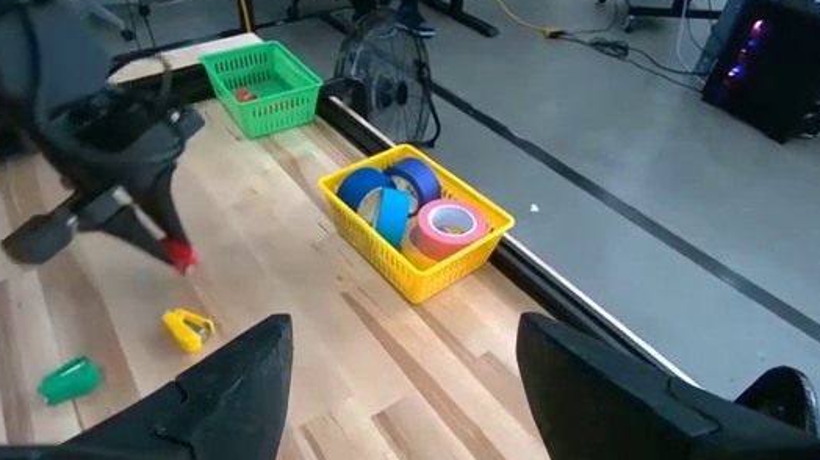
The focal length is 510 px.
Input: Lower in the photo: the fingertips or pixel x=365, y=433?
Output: Pixel x=365, y=433.
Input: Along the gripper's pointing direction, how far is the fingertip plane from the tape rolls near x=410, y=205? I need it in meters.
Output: 0.357 meters.
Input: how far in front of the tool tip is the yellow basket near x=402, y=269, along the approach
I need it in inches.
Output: 11.4 inches.
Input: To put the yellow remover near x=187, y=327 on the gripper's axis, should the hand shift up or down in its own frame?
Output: Down.
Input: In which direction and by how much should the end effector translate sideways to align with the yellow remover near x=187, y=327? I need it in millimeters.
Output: 154 millimeters left.
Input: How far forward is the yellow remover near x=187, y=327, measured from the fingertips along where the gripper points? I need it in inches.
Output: 10.2 inches.
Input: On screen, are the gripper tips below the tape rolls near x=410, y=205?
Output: Yes.
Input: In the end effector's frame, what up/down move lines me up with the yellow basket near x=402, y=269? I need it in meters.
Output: 0.110 meters down.
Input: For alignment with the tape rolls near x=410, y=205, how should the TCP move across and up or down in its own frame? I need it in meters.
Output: 0.031 meters right and 0.074 meters down.
